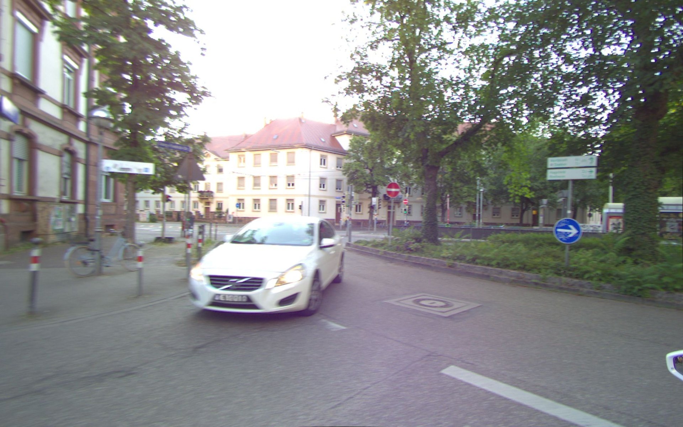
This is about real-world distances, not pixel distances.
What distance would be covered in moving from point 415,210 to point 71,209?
4871 centimetres

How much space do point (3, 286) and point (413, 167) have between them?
13200mm

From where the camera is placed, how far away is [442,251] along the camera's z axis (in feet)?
37.2

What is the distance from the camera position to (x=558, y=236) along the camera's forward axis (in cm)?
866

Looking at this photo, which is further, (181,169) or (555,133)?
(555,133)

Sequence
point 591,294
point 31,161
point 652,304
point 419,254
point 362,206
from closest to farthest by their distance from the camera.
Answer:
point 652,304 < point 591,294 < point 419,254 < point 31,161 < point 362,206

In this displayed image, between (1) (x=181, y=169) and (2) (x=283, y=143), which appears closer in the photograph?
(1) (x=181, y=169)

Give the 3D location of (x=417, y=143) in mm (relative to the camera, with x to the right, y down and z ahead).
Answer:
(2756, -2639, 13194)

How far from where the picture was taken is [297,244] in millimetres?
5651

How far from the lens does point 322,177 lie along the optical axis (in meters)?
48.6

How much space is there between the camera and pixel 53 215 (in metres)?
13.1

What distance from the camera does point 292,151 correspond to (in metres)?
46.5

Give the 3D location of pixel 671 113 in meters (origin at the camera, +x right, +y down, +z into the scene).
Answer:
(8.94, -2.69, 9.55)

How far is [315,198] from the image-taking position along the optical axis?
47628mm

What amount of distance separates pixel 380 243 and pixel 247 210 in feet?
124

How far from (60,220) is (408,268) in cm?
1346

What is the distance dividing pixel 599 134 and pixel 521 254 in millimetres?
5547

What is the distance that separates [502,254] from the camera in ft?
31.9

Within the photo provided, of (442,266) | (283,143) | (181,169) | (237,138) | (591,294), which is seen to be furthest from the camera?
(237,138)

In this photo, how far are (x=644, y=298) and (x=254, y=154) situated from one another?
46881 mm

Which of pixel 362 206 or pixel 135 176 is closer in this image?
pixel 135 176

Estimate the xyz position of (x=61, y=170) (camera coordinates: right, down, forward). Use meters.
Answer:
(-12.16, -1.88, 15.05)

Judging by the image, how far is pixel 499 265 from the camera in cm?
928
